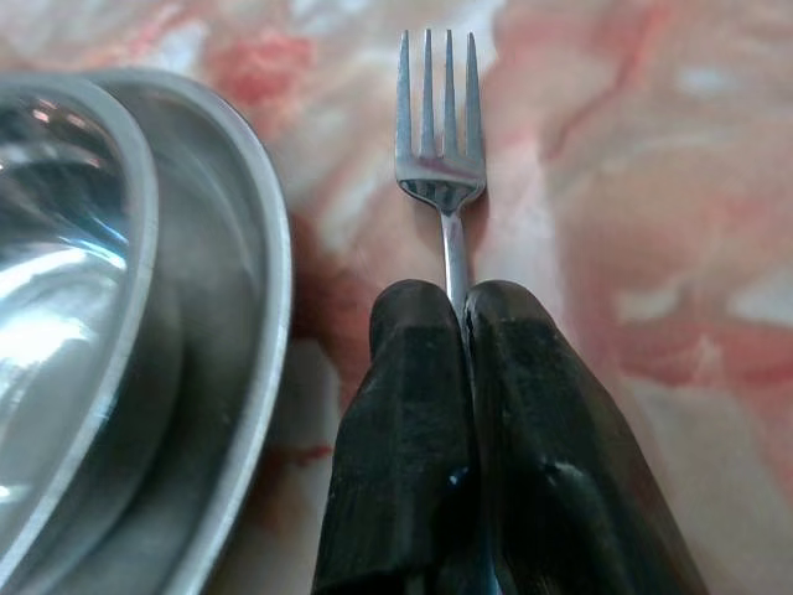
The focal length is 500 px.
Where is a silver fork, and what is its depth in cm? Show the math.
Position in the image: (447, 180)
Endpoints: (395, 175), (485, 175)
Size in the image = 485 − 395 = 90 px
True size ≈ 2.6 cm
Depth = focal length × true size / size in the image = 500 × 2.6 / 90 = 14.4 cm
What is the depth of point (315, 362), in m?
0.117
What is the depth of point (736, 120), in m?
0.122
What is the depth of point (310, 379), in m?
0.115
